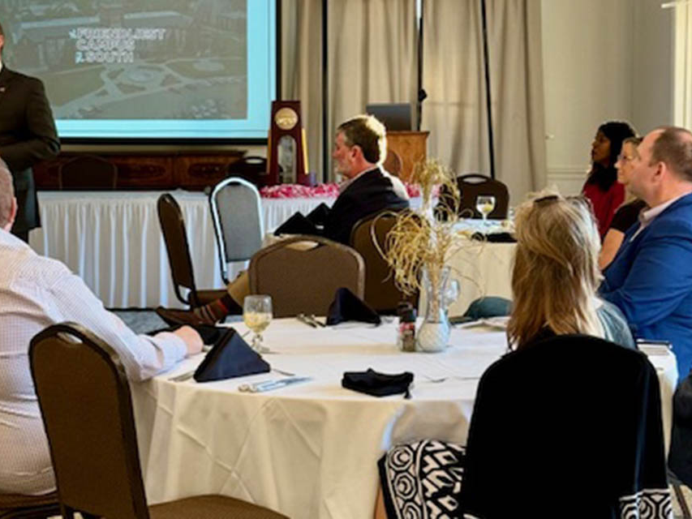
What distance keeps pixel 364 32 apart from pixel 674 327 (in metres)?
7.50

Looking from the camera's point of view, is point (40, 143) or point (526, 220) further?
point (40, 143)

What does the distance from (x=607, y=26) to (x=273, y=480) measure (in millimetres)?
8445

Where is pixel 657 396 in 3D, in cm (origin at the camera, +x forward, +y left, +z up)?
(281, -63, -28)

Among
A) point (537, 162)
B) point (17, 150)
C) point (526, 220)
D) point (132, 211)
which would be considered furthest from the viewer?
point (537, 162)

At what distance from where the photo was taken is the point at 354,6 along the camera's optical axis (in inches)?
448

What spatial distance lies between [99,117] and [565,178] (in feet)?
12.7

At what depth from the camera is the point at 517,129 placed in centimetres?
1131

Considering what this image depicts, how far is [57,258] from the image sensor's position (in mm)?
9063

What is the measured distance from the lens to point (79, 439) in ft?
9.92

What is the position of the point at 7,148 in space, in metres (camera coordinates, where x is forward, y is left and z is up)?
(5.91, 1.42, 0.46)

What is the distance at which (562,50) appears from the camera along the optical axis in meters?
11.3

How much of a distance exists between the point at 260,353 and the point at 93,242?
5516 mm

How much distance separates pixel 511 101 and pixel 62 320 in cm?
831

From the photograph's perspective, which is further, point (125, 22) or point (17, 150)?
point (125, 22)

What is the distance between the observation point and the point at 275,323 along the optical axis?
4.26 meters

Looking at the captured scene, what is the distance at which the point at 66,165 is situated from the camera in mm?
10873

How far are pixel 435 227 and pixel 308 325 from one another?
26.0 inches

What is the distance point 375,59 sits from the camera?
1141 cm

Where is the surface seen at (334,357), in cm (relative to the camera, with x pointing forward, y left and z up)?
(370, 3, -26)

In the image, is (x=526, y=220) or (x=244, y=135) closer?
(x=526, y=220)

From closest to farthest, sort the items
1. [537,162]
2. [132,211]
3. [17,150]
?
[17,150]
[132,211]
[537,162]

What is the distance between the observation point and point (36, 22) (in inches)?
454
